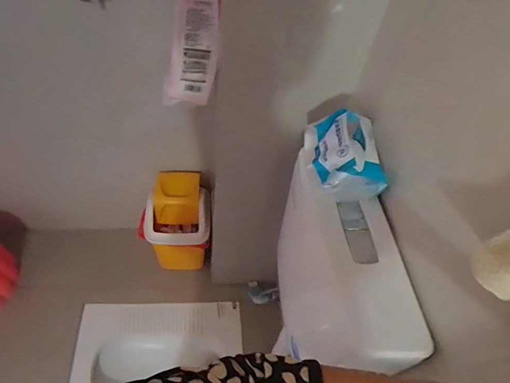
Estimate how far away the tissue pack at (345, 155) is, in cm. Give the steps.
Edge pixels: (338, 109), (362, 200)
True size ≈ 14.7 cm
Size in pixels = √((362 - 338)² + (200 - 109)²) = 94 px
Focal length ≈ 360 px
Distance = focal length · true size / size in pixels = 360 · 14.7 / 94 = 56.3 cm
